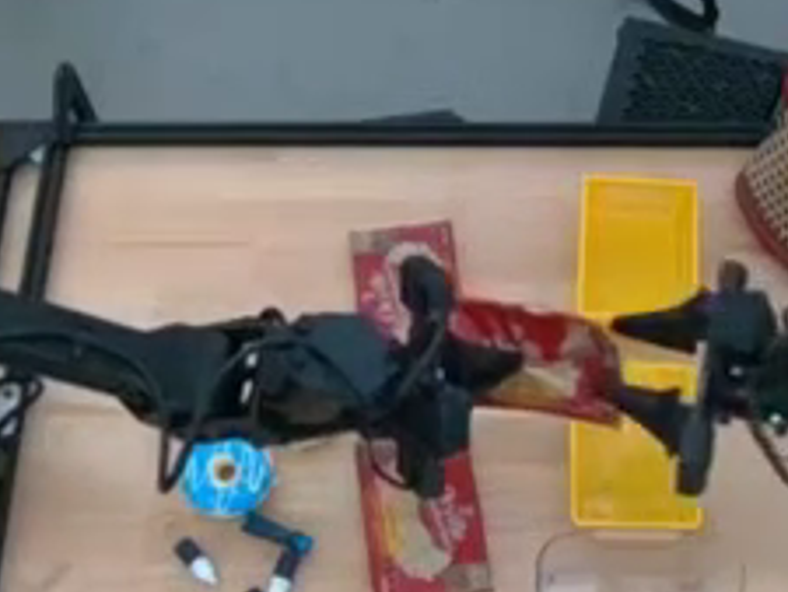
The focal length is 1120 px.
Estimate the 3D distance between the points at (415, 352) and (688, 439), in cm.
20.7
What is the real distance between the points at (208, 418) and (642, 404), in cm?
29.6
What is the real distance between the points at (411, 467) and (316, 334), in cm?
17.9
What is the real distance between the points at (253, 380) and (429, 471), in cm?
16.5
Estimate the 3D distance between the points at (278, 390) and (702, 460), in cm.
28.2
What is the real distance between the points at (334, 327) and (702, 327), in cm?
28.1
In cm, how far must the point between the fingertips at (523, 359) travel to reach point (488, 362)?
4.1
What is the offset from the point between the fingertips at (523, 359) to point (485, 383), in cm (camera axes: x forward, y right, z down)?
-2.3, -3.1, 1.7
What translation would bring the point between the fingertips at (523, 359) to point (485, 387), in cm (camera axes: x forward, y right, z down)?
-2.1, -3.1, 2.0
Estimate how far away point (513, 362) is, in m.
0.861
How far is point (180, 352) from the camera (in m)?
0.750
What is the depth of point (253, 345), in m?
0.759
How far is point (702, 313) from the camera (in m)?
0.811
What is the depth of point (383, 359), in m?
0.806
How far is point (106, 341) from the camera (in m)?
0.729
